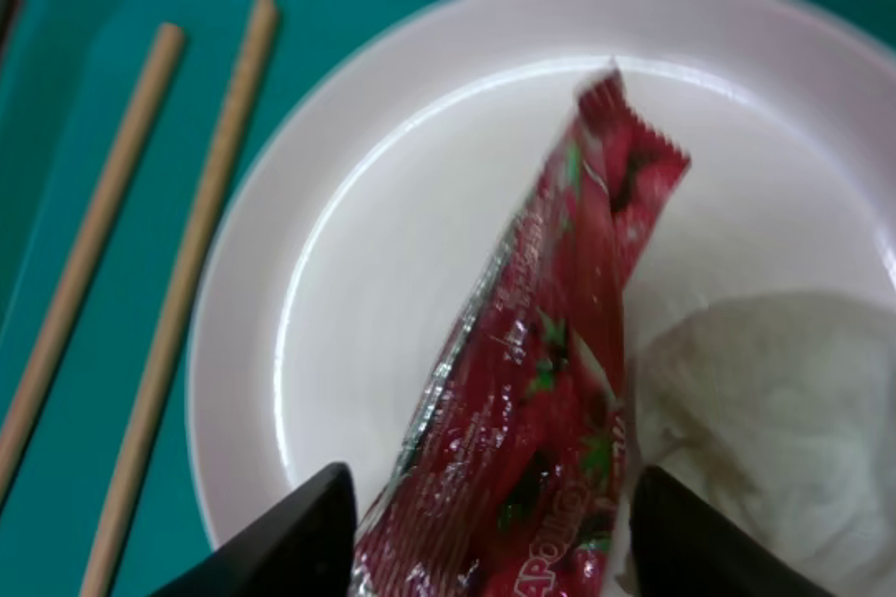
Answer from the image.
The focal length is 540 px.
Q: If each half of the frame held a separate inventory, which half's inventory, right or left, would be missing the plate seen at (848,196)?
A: Left
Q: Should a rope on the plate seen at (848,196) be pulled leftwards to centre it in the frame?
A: Yes
